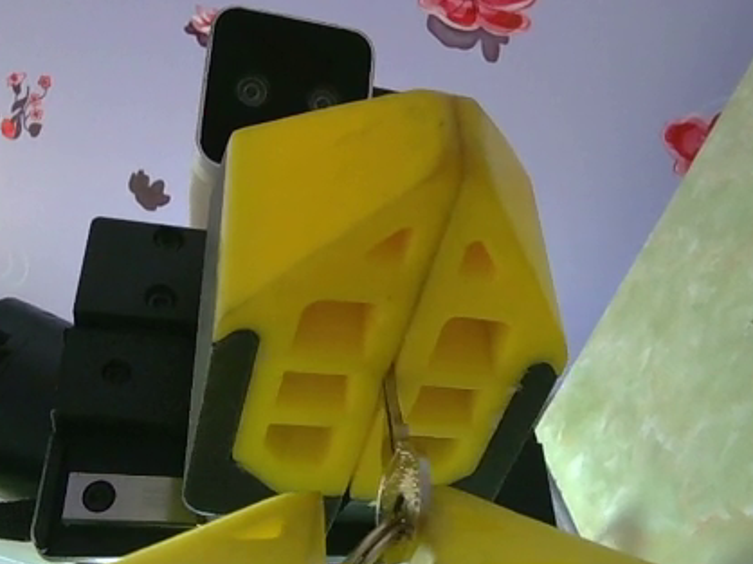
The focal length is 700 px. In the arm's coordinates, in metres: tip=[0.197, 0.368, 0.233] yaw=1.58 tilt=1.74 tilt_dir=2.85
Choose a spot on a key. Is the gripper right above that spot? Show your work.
Key: pixel (393, 427)
Where the gripper would land: (365, 521)
Gap right in the image ≈ 0.011 m
Gap up in the image ≈ 0.005 m
Image right, in the arm's axes = (cos(yaw), sin(yaw)) = (cos(1.58), sin(1.58)) = (-0.009, 1.000)
Image up, in the arm's axes = (-sin(yaw), cos(yaw)) = (-1.000, -0.009)
Move = gap right * image right + gap up * image up = 0.011 * (-0.009, 1.000) + 0.005 * (-1.000, -0.009) = (-0.005, 0.011) m
New position = tip + move = (0.197, 0.368) + (-0.005, 0.011) = (0.192, 0.379) m
Distance to move = sqrt((-0.005)^2 + 0.011^2) = 0.012 m
Lined up (within 0.02 m)? 0.012 < 0.02, so yes
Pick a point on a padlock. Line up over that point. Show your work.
Padlock: pixel (397, 501)
Where the gripper would land: (365, 521)
Gap right in the image ≈ 0.006 m
Gap up in the image ≈ -0.004 m
Image right, in the arm's axes = (cos(yaw), sin(yaw)) = (cos(1.58), sin(1.58)) = (-0.009, 1.000)
Image up, in the arm's axes = (-sin(yaw), cos(yaw)) = (-1.000, -0.009)
Move = gap right * image right + gap up * image up = 0.006 * (-0.009, 1.000) + (-0.004) * (-1.000, -0.009) = (0.004, 0.006) m
New position = tip + move = (0.197, 0.368) + (0.004, 0.006) = (0.201, 0.374) m
Distance to move = sqrt(0.004^2 + 0.006^2) = 0.007 m
Already lined up (within 0.02 m)? 0.007 < 0.02, so yes
